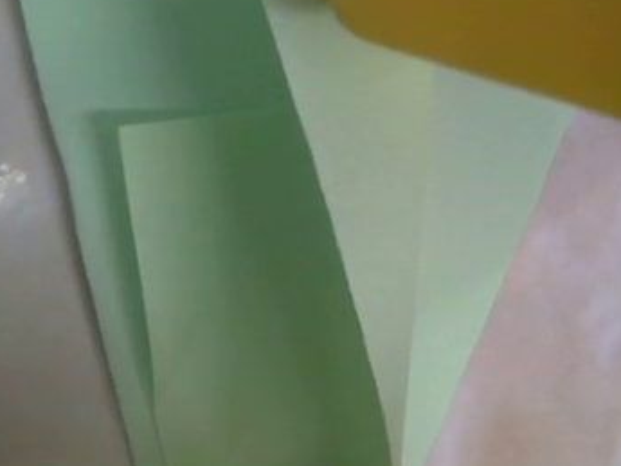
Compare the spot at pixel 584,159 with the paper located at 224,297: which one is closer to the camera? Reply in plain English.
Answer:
In this photo, of the spot at pixel 584,159 and the paper located at 224,297, the one closer to the camera is the paper located at 224,297.
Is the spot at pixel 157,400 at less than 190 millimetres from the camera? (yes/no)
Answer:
Yes.
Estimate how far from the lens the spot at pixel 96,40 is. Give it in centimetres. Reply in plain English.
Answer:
The spot at pixel 96,40 appears at a camera distance of 7.9 centimetres.
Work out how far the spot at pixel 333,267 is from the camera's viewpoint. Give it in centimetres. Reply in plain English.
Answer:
The distance from the camera to the spot at pixel 333,267 is 9.6 centimetres.
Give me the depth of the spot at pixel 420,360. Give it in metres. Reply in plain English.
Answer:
The camera sees the spot at pixel 420,360 at a depth of 0.106 metres.
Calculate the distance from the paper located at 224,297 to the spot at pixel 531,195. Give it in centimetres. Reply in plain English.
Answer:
Measured in 3D, the distance from the paper located at 224,297 to the spot at pixel 531,195 is 6.1 centimetres.
